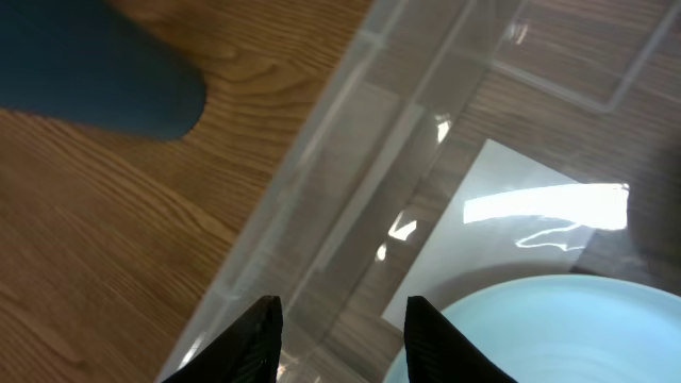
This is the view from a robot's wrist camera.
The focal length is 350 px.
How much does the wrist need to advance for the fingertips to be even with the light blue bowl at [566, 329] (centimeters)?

The light blue bowl at [566, 329]: 5.4 centimeters.

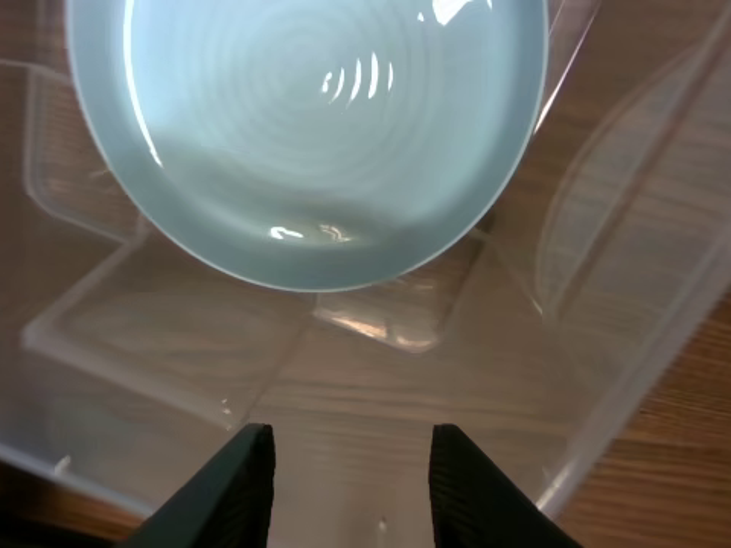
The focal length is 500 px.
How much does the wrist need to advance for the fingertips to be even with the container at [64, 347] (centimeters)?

The container at [64, 347]: 20.4 centimeters.

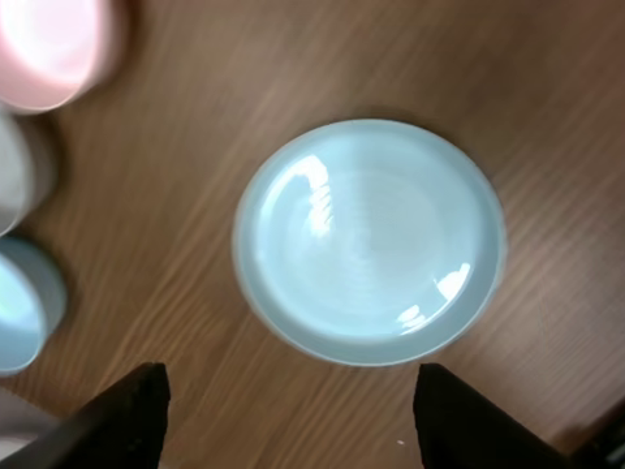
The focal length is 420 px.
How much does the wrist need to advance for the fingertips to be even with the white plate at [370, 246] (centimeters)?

The white plate at [370, 246]: 20.8 centimeters.

